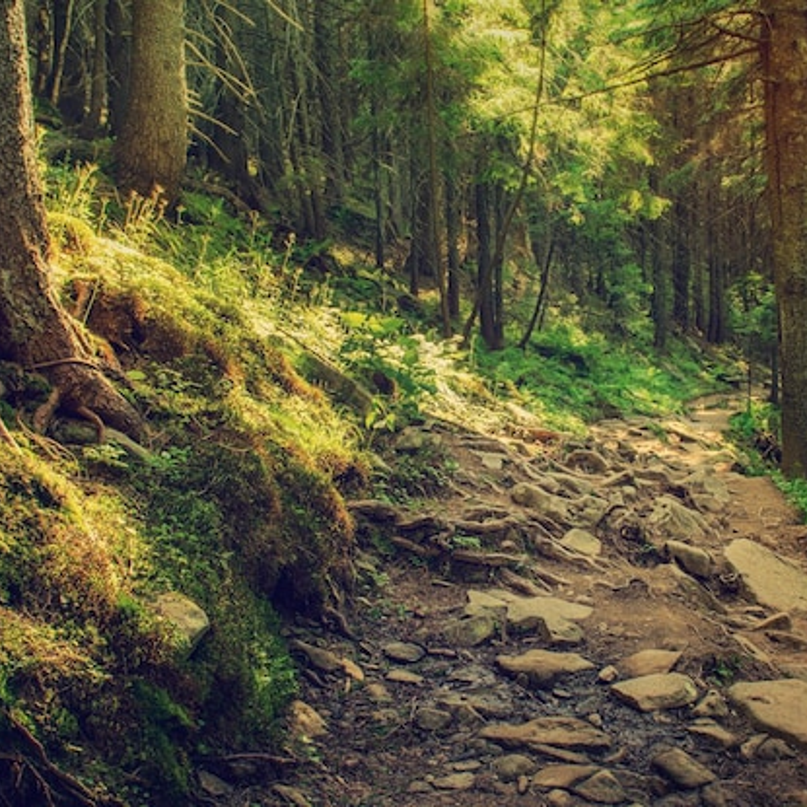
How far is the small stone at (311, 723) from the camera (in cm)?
444.5
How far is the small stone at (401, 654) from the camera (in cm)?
548.2
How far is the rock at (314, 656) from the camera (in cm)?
505.1
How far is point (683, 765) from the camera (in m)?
4.285
